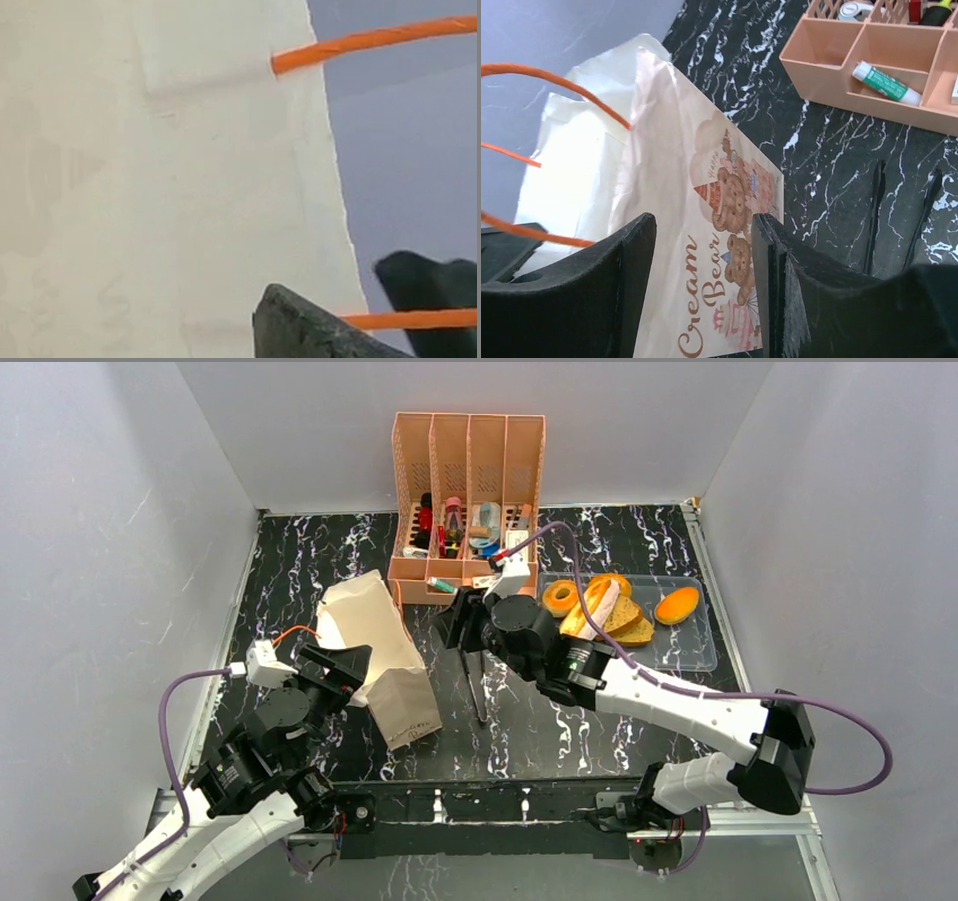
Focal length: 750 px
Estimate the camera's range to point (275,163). around 22.0 cm
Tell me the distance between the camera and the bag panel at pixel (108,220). around 23.1 cm
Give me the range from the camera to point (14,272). around 23.5 cm
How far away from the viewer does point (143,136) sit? around 23.3 cm
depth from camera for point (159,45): around 23.6 cm
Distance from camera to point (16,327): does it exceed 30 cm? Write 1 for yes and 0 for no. 0
